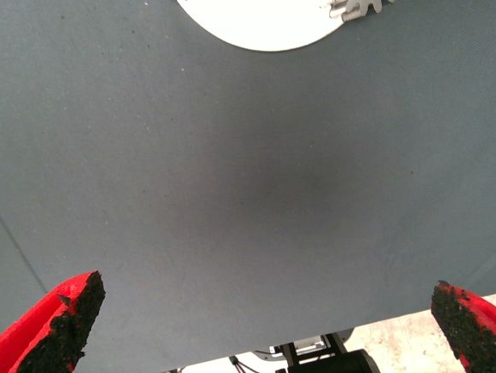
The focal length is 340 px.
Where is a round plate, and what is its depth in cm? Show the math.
Pixel: (255, 25)
Opposite edges: (201, 25), (339, 25)
Size in the image = 339 - 201 = 138 px
Real size: about 8.6 cm
Distance = focal length * real size / size in the image = 340 * 8.6 / 138 = 21.2 cm
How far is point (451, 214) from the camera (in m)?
0.27
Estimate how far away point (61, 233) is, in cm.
25.5
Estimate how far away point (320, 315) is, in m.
0.31
